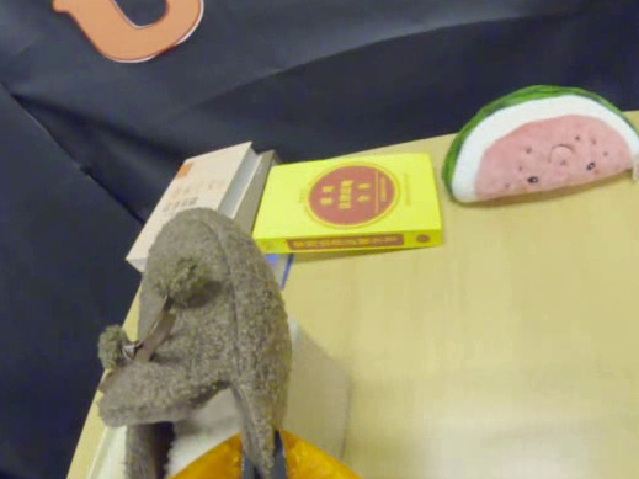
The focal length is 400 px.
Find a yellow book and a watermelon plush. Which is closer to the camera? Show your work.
Yellow book: pixel (356, 203), depth ≈ 54.8 cm
Watermelon plush: pixel (547, 142), depth ≈ 39.9 cm
Comparison: 39.9 < 54.8
Closer: watermelon plush
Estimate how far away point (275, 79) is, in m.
0.733
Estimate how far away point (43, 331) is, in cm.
93.6
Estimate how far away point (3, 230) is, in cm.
85.6
